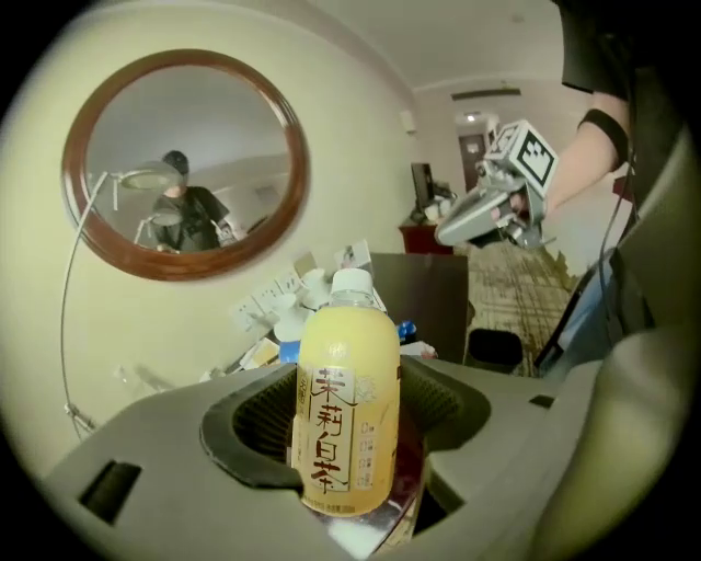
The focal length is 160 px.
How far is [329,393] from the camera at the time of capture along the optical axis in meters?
0.084

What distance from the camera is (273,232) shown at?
516 millimetres

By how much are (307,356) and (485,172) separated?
30.3 cm

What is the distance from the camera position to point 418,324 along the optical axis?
401mm

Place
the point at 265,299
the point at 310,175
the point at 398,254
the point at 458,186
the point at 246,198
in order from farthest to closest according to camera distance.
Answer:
the point at 458,186 → the point at 398,254 → the point at 310,175 → the point at 265,299 → the point at 246,198

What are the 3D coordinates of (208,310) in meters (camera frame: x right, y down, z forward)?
(-0.393, 0.099, 0.387)

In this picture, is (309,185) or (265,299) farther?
(309,185)

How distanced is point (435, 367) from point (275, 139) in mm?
753

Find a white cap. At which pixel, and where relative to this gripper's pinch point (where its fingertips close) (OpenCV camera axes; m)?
(352, 282), offset (-0.004, -0.049, 0.008)

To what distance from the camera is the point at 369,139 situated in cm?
97.2

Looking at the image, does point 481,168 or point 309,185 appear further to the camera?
point 309,185

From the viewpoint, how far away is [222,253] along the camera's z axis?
39.9 centimetres

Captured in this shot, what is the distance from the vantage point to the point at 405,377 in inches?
3.87

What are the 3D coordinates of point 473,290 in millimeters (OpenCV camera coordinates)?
(1213, 144, 1361)

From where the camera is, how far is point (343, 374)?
8.6 centimetres

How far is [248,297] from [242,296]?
1.8 centimetres

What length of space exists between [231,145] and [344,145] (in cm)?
62.0

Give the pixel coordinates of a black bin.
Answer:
(496, 348)

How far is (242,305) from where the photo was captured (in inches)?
18.37
